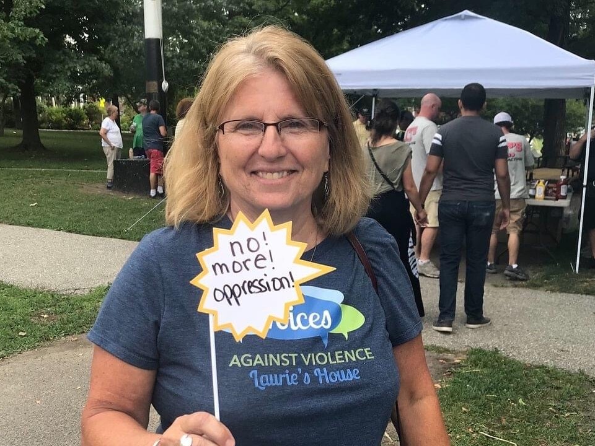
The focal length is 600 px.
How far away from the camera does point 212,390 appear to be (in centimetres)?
135

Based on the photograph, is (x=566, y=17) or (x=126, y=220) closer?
(x=126, y=220)

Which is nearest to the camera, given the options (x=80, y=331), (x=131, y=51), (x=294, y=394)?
(x=294, y=394)

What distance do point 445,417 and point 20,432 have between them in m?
2.41

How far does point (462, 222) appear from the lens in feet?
16.3

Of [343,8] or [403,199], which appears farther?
[343,8]

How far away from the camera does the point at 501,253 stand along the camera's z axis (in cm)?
794

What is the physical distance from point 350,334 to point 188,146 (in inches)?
25.9

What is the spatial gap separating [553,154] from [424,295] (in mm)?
11209

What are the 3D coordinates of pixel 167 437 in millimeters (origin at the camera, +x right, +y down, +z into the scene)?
(-256, 419, 1175)

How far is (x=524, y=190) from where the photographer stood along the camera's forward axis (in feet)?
23.8

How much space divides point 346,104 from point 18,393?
3.15 meters

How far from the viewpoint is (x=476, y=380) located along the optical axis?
399cm

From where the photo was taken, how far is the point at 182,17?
22.5 metres

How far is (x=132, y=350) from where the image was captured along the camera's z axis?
1349 millimetres

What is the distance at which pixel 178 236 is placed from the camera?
4.84 ft

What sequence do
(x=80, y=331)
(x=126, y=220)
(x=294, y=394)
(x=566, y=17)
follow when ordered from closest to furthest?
(x=294, y=394)
(x=80, y=331)
(x=126, y=220)
(x=566, y=17)

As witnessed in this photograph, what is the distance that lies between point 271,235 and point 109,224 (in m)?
7.99

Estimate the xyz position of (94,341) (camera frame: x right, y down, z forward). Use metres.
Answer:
(-0.46, 0.27, 1.35)

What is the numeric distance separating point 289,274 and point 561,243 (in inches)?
343

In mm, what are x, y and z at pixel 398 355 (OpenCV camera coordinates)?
(270, 354, 1615)

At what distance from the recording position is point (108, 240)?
792cm

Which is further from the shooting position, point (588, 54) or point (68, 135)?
point (68, 135)
